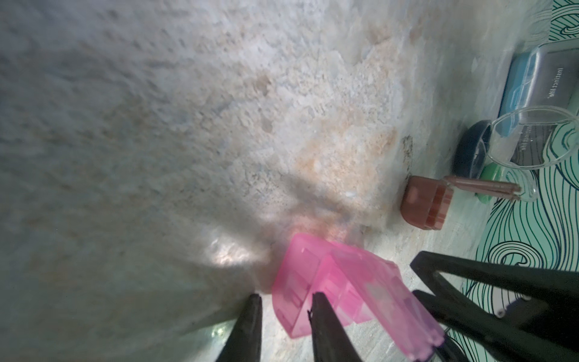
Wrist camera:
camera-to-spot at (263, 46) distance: 7.2 cm
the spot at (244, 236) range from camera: 8.7 cm
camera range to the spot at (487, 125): 22.3 cm
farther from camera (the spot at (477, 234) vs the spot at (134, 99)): the spot at (477, 234)
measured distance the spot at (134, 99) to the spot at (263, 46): 4.5 cm
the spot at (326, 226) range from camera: 11.9 cm
